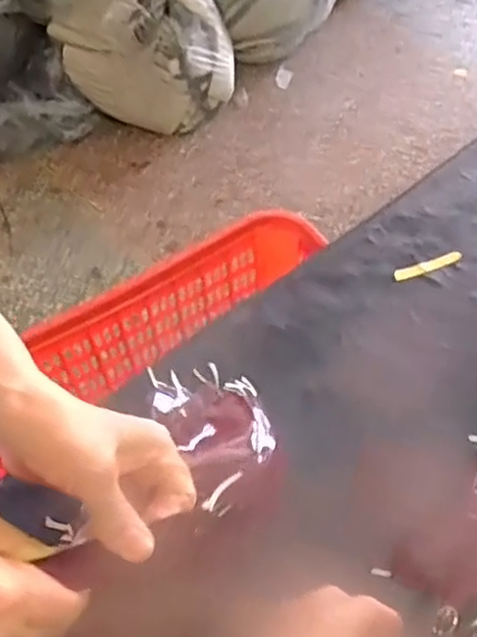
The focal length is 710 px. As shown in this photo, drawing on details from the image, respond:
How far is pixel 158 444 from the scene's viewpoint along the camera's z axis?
40.0 centimetres

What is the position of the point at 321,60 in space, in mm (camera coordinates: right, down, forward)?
(215, -666, 1869)

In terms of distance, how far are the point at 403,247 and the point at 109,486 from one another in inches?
16.31

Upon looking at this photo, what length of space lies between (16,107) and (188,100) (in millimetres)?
387

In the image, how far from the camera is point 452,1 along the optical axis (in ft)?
6.69

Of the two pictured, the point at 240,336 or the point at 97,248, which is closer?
the point at 240,336

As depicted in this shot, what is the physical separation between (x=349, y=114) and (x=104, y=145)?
0.60 meters

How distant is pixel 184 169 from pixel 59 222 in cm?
31.8

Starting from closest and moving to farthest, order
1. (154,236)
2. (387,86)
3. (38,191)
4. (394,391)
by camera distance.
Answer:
1. (394,391)
2. (154,236)
3. (38,191)
4. (387,86)

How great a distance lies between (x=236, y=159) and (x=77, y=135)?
384 millimetres

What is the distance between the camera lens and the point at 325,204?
1.74 meters

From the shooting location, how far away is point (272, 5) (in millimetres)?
1698

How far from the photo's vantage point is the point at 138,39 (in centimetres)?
159.1

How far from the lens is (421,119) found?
1.84 m

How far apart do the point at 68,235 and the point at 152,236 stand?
19.8 cm

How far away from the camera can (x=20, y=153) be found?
1722 mm

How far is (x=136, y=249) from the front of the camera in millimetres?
1518

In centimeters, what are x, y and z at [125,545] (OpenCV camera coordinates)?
(-6.0, 12.0, 36.9)

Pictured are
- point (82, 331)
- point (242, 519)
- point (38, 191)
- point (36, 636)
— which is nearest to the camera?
point (36, 636)

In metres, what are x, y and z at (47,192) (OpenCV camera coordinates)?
(-0.438, -0.286, 1.668)

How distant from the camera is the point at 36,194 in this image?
65.82 inches

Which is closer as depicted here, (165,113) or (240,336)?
(240,336)

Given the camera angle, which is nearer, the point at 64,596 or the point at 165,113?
the point at 64,596
